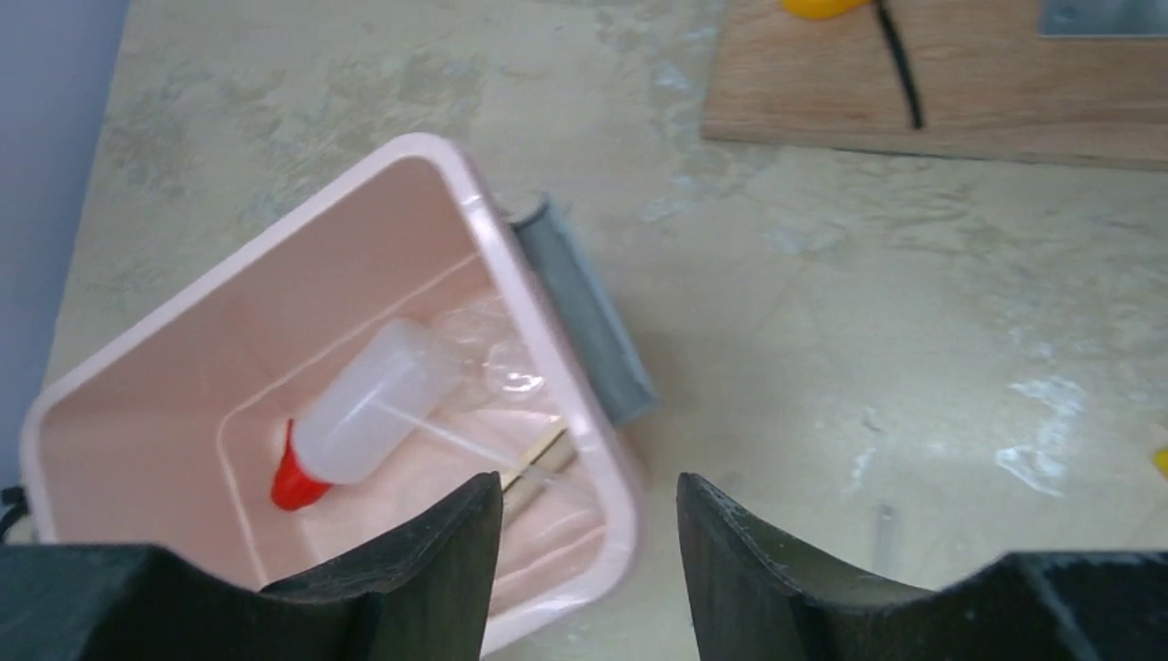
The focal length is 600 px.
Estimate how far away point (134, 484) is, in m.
0.345
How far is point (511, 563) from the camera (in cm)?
37.7
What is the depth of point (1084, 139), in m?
0.304
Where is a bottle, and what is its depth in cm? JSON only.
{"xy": [391, 386], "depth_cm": 35.9}
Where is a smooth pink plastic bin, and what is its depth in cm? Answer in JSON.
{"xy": [156, 426], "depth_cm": 35.8}
